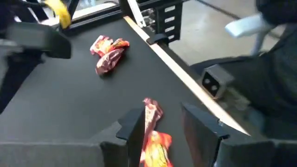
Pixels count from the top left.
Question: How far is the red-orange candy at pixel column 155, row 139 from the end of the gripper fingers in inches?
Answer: approximately 5.1 in

